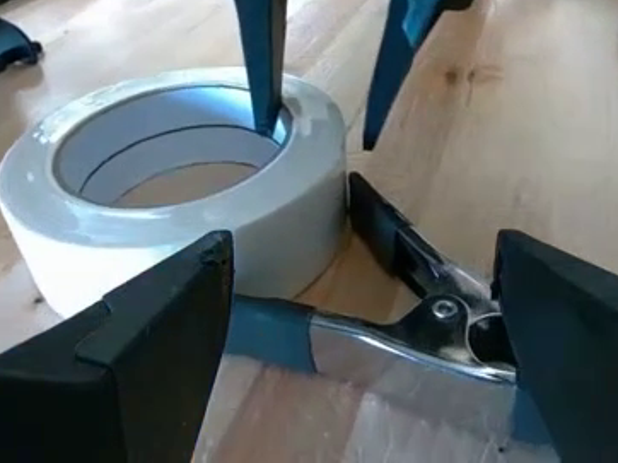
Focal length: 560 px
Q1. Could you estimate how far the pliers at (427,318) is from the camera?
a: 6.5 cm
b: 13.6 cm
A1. b

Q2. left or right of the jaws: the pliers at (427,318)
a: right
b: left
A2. a

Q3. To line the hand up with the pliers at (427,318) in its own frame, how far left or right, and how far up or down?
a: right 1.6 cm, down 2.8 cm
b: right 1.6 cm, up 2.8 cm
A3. a

